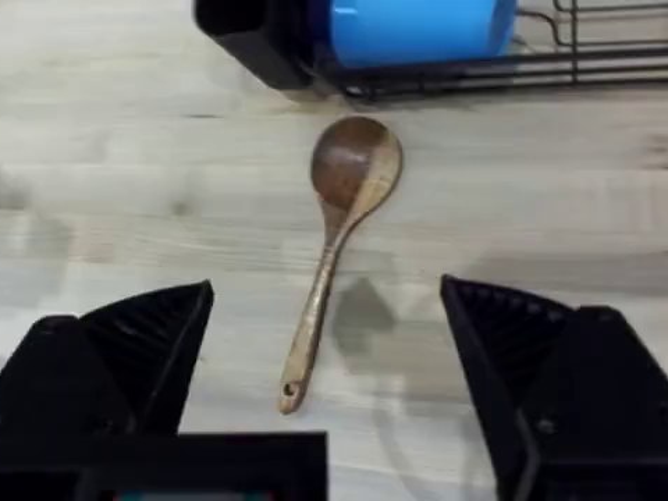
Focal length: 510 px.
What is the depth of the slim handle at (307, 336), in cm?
39.9
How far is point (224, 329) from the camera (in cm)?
42.8
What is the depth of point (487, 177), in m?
0.389
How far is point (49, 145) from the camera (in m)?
0.489
